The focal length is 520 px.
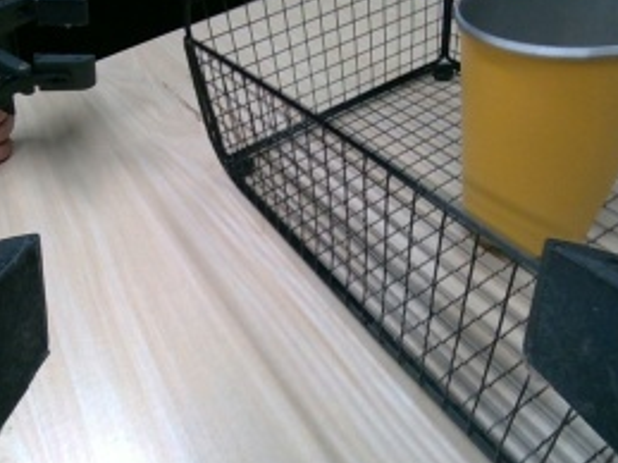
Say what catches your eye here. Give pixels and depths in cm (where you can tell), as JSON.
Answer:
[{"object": "basket mesh", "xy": [301, 204]}, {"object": "cup", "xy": [564, 108], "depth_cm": 20.2}]

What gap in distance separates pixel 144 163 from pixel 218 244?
0.114m

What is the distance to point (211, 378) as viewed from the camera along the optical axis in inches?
9.59

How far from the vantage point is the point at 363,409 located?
0.750ft

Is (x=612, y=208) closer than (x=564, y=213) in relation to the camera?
No

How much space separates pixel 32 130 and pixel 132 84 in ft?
0.334

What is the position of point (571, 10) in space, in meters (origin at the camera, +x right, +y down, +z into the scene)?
(0.118, -0.101, 0.252)

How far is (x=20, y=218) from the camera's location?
0.342m

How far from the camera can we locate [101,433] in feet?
0.742

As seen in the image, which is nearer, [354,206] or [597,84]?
[597,84]

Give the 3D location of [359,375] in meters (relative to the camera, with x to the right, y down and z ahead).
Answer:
(0.021, 0.065, 0.240)

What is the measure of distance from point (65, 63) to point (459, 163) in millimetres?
265

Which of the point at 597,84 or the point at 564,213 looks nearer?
the point at 597,84

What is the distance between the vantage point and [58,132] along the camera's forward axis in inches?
16.64

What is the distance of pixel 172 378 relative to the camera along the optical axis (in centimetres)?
24.5

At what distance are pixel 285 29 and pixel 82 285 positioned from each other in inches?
13.54

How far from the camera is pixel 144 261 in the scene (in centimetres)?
30.2

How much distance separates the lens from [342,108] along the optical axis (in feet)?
1.291
